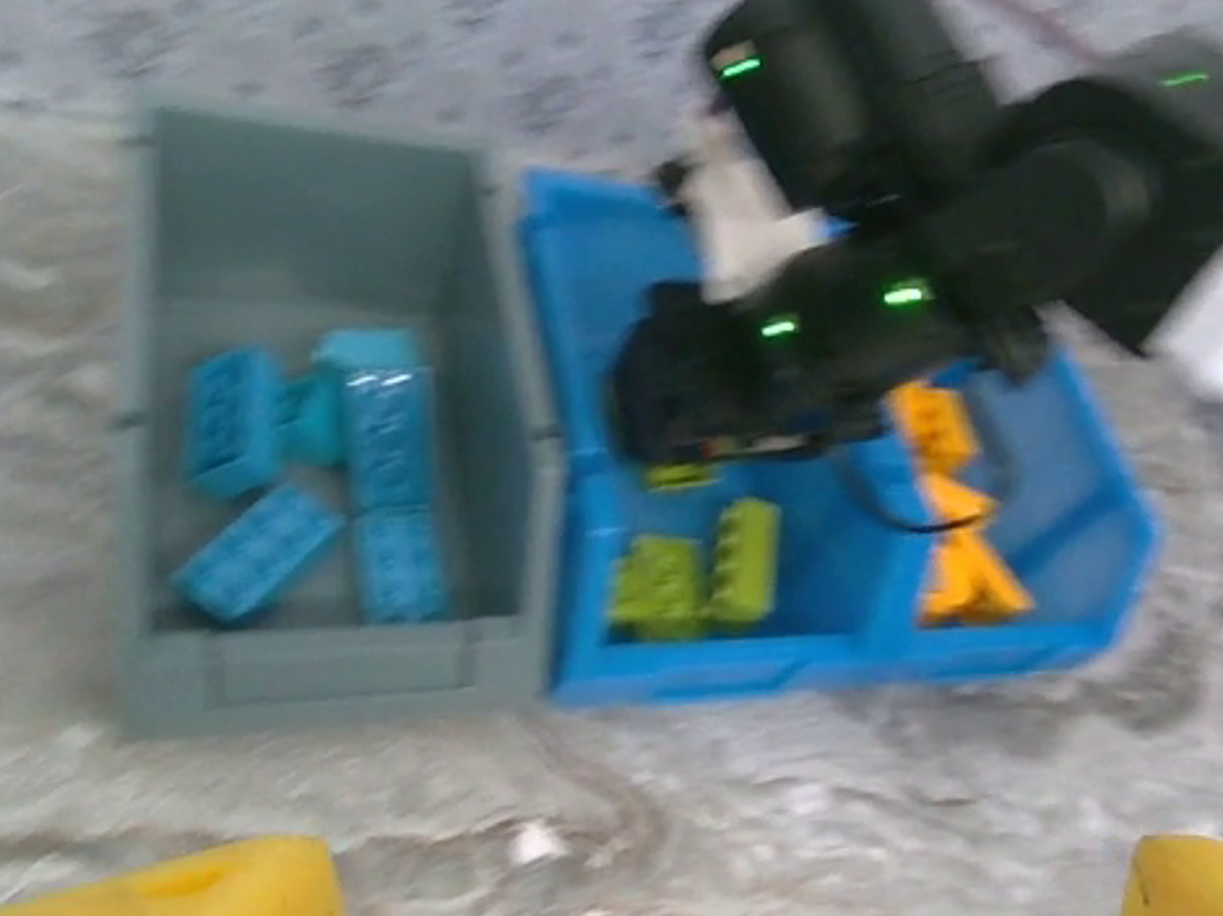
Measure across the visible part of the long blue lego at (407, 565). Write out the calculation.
Actual size ≈ 3.5 cm
Edge pixels: (357, 572), (439, 562)
Size in pixels = √((439 - 357)² + (572 - 562)²) = 83 px
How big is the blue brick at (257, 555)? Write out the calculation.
Actual size ≈ 6.5 cm
Edge pixels: (202, 605), (319, 502)
Size in pixels = √((319 - 202)² + (605 - 502)²) = 156 px
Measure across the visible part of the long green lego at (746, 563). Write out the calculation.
Actual size ≈ 3.1 cm
Edge pixels: (714, 559), (776, 567)
Size in pixels = √((776 - 714)² + (567 - 559)²) = 63 px
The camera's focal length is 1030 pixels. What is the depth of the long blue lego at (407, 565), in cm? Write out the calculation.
Distance = focal length · actual size / size in pixels = 1030 · 3.5 / 83 = 43.4 cm
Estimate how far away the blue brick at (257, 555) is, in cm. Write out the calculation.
Distance = focal length · actual size / size in pixels = 1030 · 6.5 / 156 = 42.9 cm
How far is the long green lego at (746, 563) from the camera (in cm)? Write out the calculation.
Distance = focal length · actual size / size in pixels = 1030 · 3.1 / 63 = 50.7 cm
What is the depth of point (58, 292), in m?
0.478
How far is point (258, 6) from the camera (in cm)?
54.0
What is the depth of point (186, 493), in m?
0.443
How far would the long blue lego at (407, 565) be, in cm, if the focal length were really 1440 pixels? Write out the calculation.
Distance = focal length · actual size / size in pixels = 1440 · 3.5 / 83 = 60.7 cm
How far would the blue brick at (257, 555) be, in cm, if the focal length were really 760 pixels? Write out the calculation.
Distance = focal length · actual size / size in pixels = 760 · 6.5 / 156 = 31.7 cm
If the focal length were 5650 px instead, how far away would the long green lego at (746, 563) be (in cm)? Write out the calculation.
Distance = focal length · actual size / size in pixels = 5650 · 3.1 / 63 = 278.0 cm
